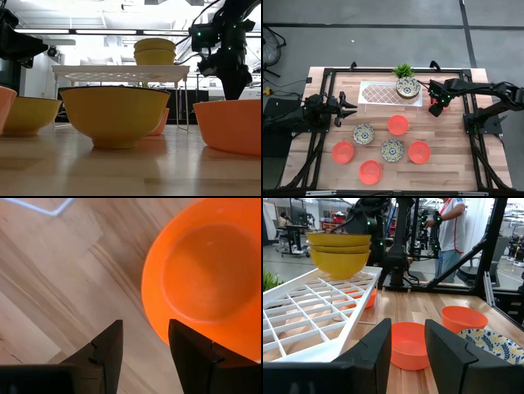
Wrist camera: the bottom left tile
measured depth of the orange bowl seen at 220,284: 0.158 m
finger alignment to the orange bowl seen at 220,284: right: 0.069 m, up: 0.010 m
